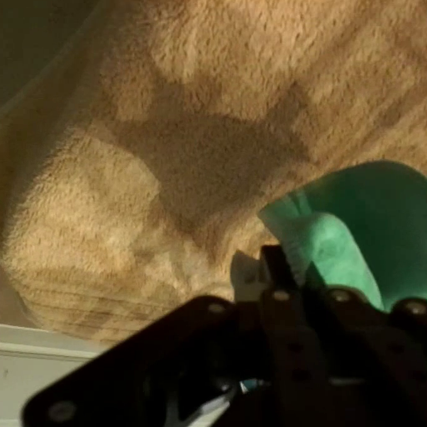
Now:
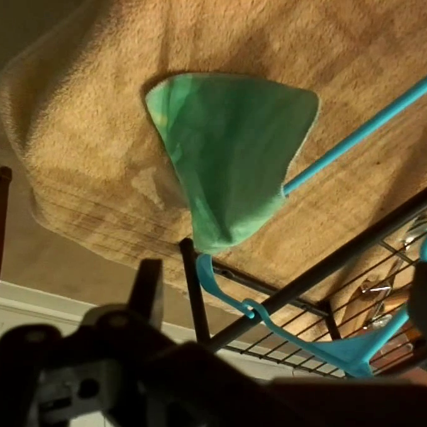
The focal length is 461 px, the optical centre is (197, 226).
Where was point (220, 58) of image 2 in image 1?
[256, 113]
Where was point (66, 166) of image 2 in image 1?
[58, 264]
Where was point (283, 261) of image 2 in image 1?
hidden
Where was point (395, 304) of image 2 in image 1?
out of view
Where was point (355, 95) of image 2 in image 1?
[426, 136]
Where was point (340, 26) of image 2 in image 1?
[413, 53]
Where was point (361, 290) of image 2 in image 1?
hidden
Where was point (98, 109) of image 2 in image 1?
[94, 194]
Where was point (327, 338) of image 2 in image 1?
hidden
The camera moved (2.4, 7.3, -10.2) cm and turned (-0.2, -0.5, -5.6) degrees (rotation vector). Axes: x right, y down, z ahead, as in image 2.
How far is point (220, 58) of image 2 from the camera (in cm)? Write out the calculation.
In image 1: (256, 113)
Lens distortion: small
Corrected for the turn = (256, 113) rotated by (0.2, 0.5, 5.6) degrees = (271, 118)
Parallax in y = 118 - 58 = 60 px
Pixels from centre = 118 - 226 = -108 px
Depth = (focal length · move down - pixels from centre · move ahead) / parallax = (461 · 7.3 - (-108) · (-10.2)) / 60 = (3365.3 - 1101.6) / 60 = 2263.7 / 60 = 37.7 cm
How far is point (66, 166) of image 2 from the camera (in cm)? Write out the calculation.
In image 1: (58, 264)
Lens distortion: small
Corrected for the turn = (58, 264) rotated by (0.2, 0.5, 5.6) degrees = (59, 249)
Parallax in y = 249 - 166 = 83 px
Pixels from centre = 249 - 226 = 23 px
Depth = (focal length · move down - pixels from centre · move ahead) / parallax = (461 · 7.3 - 23 · (-10.2)) / 83 = (3365.3 - (-234.6)) / 83 = 3599.9 / 83 = 43.4 cm
